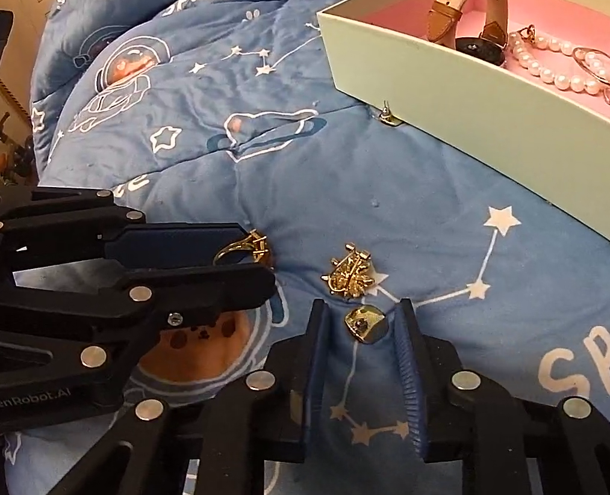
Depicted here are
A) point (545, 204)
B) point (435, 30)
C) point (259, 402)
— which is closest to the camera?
point (259, 402)

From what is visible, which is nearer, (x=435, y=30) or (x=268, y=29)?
(x=435, y=30)

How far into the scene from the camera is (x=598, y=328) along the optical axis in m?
0.09

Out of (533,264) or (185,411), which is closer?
(185,411)

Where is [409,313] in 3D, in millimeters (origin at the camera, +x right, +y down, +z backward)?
(31, 20, -107)

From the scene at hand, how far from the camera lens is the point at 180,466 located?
0.226 feet

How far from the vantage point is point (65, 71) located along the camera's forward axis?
299mm

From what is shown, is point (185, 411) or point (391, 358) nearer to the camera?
point (185, 411)

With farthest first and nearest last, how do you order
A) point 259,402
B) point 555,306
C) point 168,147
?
point 168,147, point 555,306, point 259,402

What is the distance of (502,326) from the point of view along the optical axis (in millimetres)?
105

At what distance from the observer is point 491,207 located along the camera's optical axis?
0.13 metres

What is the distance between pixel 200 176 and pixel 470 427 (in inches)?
6.31

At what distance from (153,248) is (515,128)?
14.6 centimetres

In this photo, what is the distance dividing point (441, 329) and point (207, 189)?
12.2cm

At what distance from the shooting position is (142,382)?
4.88 inches

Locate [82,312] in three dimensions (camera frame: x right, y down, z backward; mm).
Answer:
(-62, 19, -88)

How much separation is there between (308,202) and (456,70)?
0.08 metres

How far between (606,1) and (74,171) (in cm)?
35.8

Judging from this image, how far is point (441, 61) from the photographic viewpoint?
0.399 feet

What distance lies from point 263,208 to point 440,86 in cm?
9.0

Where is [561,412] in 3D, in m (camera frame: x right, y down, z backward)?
(0.052, 0.037, -0.059)

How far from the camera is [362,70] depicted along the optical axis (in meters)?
0.17

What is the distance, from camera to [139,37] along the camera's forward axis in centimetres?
26.2
